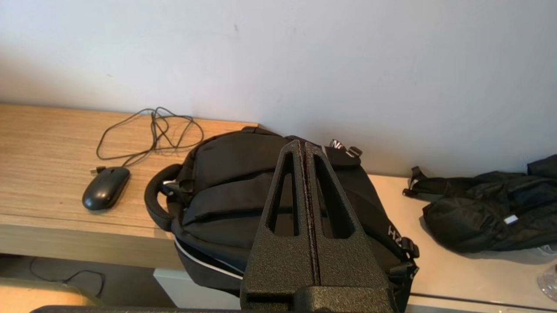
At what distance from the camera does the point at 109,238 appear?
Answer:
Looks like 626 mm.
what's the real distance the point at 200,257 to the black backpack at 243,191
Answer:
126 mm or so.
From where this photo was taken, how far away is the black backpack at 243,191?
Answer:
480 mm from the camera.
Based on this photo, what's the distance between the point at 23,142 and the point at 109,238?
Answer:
The distance is about 439 mm.
